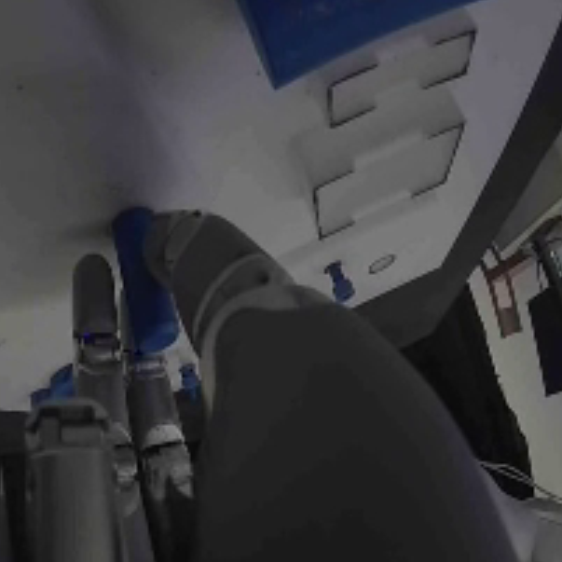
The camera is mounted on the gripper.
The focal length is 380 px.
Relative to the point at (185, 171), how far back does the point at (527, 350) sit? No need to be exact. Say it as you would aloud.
Two hundred fifty-nine centimetres
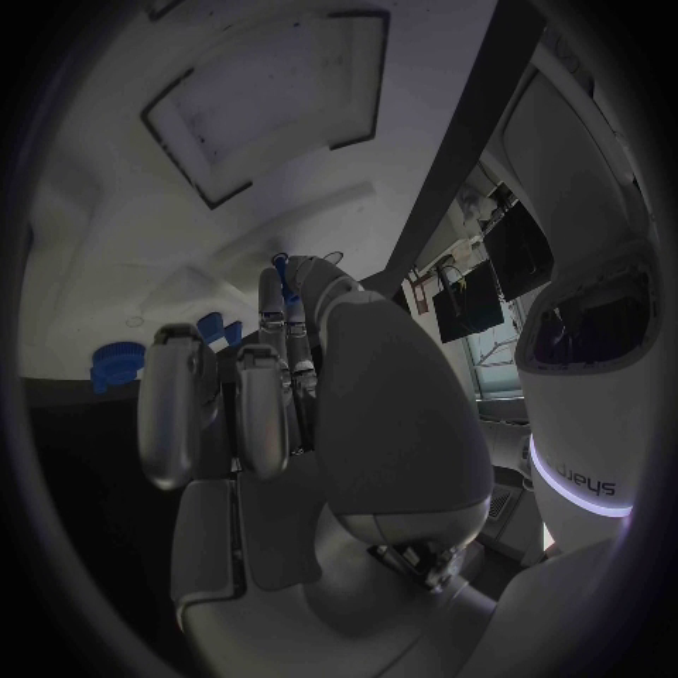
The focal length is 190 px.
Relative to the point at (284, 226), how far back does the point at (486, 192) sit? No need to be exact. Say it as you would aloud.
Fifty-four centimetres
